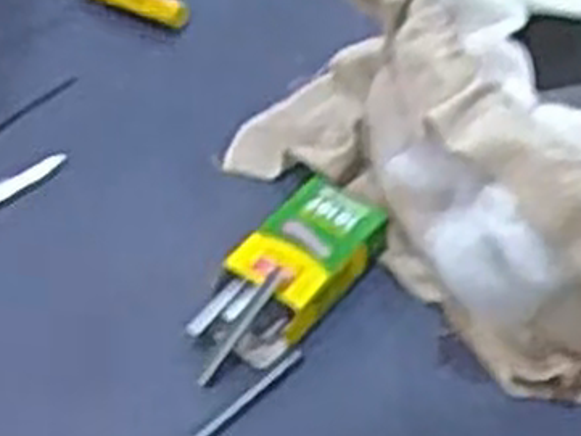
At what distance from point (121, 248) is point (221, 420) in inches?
7.54

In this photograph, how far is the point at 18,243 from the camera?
3.239 feet

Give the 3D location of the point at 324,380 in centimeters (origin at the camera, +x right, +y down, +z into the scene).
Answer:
(2.5, 11.8, 87.4)

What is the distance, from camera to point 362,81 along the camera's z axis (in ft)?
3.437

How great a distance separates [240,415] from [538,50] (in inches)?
13.17

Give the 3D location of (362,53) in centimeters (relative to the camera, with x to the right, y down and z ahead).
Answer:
(6.3, -14.3, 105.7)

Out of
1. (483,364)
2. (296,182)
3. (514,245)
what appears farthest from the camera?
(296,182)

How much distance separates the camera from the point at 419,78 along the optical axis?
0.864 meters

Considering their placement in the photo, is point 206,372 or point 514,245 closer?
point 514,245

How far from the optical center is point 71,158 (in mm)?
1065

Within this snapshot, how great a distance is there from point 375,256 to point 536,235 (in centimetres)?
18.2

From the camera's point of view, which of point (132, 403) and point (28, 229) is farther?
point (28, 229)

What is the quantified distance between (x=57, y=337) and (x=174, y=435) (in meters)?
0.130

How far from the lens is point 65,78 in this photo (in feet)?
3.784

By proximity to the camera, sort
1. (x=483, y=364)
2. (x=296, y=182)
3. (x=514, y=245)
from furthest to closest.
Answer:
(x=296, y=182) → (x=483, y=364) → (x=514, y=245)

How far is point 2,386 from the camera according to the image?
35.10 inches

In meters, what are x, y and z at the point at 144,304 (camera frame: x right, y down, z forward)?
(-0.112, 0.066, 0.920)

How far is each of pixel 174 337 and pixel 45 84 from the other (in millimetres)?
355

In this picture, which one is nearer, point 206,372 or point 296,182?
point 206,372

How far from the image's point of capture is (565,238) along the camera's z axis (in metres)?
0.790

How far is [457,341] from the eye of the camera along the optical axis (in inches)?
34.62

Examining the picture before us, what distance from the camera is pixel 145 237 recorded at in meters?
0.988

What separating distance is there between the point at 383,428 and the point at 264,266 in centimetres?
15.4
